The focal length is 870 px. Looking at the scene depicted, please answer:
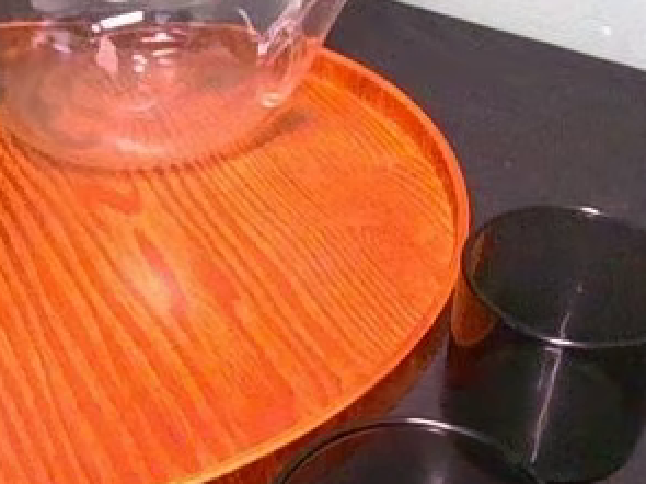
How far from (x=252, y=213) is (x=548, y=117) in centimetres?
16.7

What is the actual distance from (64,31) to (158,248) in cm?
9.4

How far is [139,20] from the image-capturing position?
1.164 feet

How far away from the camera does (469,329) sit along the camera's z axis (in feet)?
0.812

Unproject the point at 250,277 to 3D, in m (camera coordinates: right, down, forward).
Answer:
(-0.027, 0.014, 0.330)

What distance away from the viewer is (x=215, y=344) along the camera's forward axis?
29.9 centimetres

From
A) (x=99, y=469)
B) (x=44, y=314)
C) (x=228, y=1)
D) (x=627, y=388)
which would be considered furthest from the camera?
(x=228, y=1)

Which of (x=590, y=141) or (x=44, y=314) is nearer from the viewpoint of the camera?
(x=44, y=314)

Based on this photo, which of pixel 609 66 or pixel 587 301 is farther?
pixel 609 66

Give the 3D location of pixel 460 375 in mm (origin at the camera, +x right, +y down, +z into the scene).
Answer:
(42, 41, 258)

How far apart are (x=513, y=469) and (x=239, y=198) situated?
0.212 meters

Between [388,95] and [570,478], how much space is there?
22.6 cm

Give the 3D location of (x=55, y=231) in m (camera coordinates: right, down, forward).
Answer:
(-0.107, -0.004, 0.354)

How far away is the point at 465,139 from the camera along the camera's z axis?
0.419m

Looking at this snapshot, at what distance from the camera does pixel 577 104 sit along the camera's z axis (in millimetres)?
447

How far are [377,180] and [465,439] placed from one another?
20.1 centimetres

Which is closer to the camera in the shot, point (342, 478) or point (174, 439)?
point (342, 478)

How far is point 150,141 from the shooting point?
37.1 cm

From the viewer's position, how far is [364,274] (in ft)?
1.079

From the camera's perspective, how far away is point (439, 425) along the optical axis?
0.197 meters

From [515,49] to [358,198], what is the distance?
0.183 meters

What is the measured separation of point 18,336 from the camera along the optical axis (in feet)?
0.995

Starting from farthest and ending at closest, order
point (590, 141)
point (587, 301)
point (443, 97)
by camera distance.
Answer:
1. point (443, 97)
2. point (590, 141)
3. point (587, 301)
